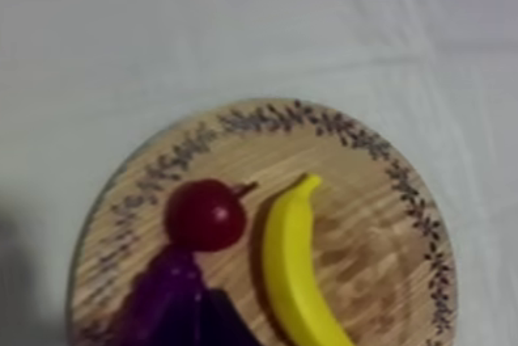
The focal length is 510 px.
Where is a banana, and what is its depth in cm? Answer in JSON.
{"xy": [304, 315], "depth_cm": 35.1}
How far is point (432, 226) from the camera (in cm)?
41.0
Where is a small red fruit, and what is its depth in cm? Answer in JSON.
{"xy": [206, 218], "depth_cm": 34.4}
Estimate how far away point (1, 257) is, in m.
0.347
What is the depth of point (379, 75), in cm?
44.6
